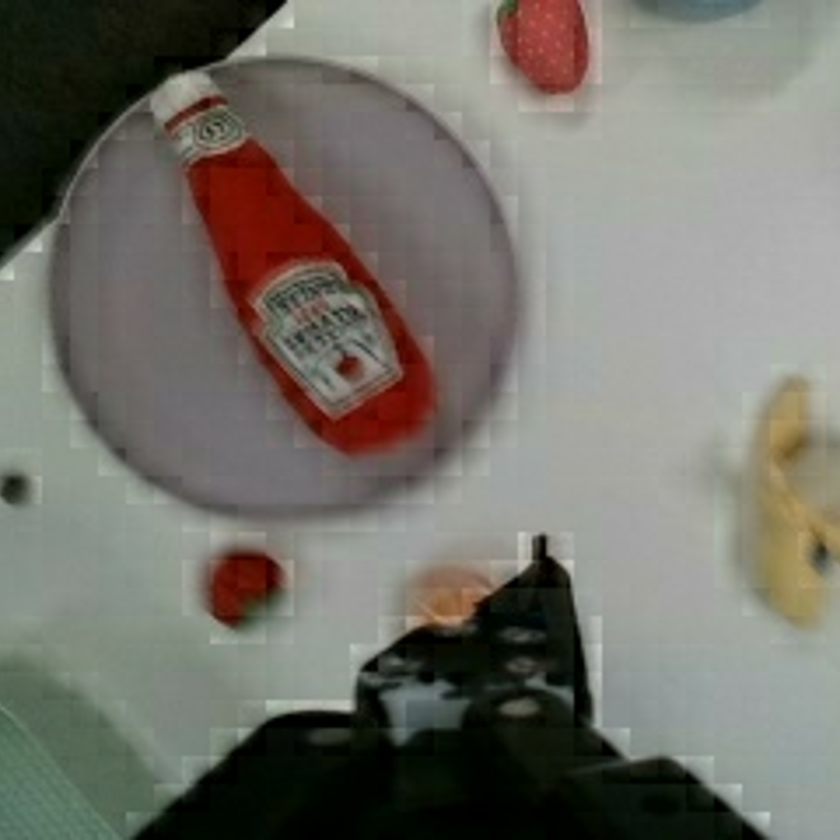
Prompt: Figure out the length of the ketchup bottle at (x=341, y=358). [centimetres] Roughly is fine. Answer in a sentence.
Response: The overall length of the ketchup bottle at (x=341, y=358) works out to 23 cm.

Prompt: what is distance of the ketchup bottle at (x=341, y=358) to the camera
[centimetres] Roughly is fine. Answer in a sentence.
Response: The distance between the camera and the ketchup bottle at (x=341, y=358) comes out to 55 cm.

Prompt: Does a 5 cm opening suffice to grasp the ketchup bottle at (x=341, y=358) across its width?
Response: No.

